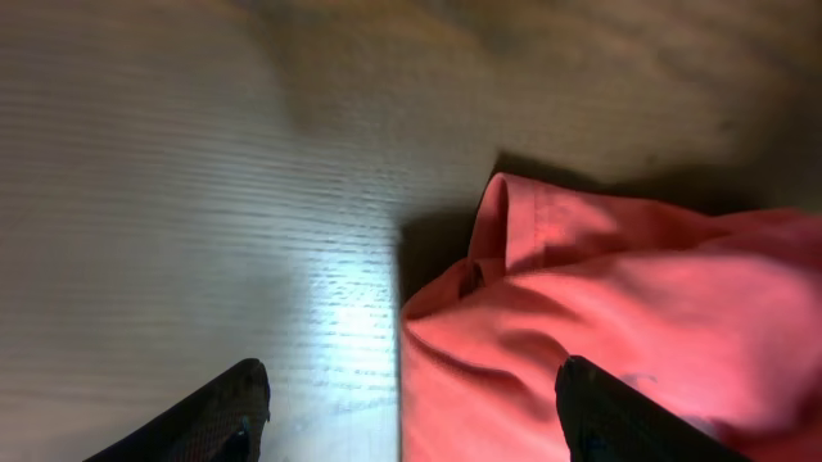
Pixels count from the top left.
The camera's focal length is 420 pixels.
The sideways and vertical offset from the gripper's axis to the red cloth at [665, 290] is 10.1 centimetres right and 2.1 centimetres down.
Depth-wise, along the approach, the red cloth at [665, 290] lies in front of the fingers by 6.8 centimetres.
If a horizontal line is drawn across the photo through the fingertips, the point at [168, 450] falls below it.
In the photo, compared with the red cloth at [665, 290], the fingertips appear lower.
